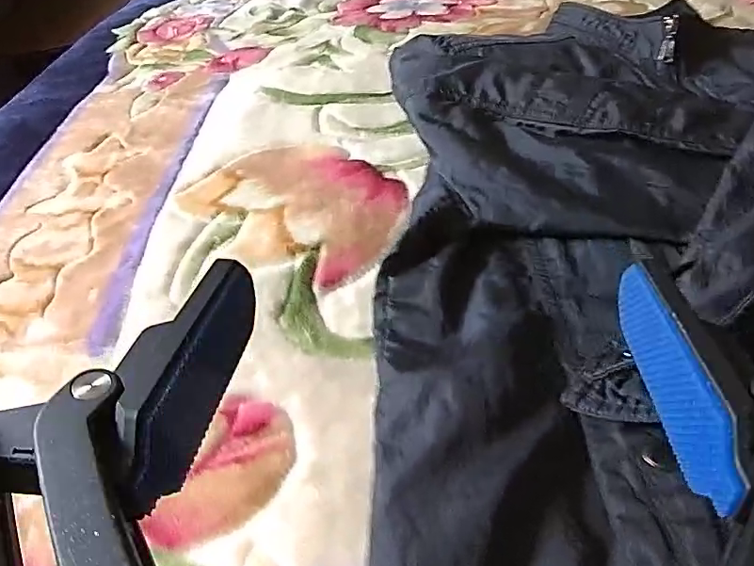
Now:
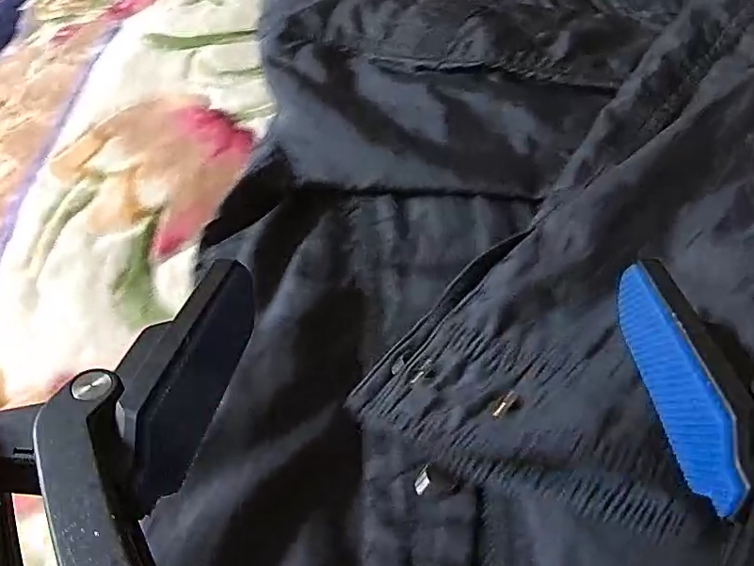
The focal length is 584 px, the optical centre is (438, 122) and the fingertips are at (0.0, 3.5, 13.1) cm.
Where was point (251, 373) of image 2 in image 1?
[477, 381]
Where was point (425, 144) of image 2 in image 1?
[580, 195]
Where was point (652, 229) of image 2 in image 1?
out of view
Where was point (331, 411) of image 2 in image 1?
[553, 409]
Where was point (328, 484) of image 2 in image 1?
[561, 469]
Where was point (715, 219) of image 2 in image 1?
out of view
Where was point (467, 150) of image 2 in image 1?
[617, 201]
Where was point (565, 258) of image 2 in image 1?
[729, 280]
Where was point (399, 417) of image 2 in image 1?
[610, 412]
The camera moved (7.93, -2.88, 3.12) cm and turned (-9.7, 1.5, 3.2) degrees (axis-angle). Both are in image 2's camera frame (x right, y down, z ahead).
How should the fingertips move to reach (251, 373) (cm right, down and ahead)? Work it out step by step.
In image 1: (477, 381)
Lens distortion: too large to triangulate
Estimated depth ≈ 18.6 cm
Right of the camera ≈ -6.6 cm
Down from the camera ≈ 8.9 cm
From the fingertips = (right, down, depth) − fingertips = (-6.6, 8.9, 18.6) − (0.0, 3.5, 13.1) = (-6.6, 5.4, 5.5) cm
If I closed now, would that point be between the fingertips? no
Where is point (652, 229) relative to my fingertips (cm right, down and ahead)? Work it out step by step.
In image 1: out of view, so can't triangulate
Estimated depth ≈ 22.1 cm
Right of the camera ≈ 8.6 cm
Down from the camera ≈ 4.3 cm
From the fingertips = (right, down, depth) − fingertips = (8.6, 4.3, 22.1) − (0.0, 3.5, 13.1) = (8.6, 0.8, 9.0) cm
If I closed now, would that point be between the fingertips? no
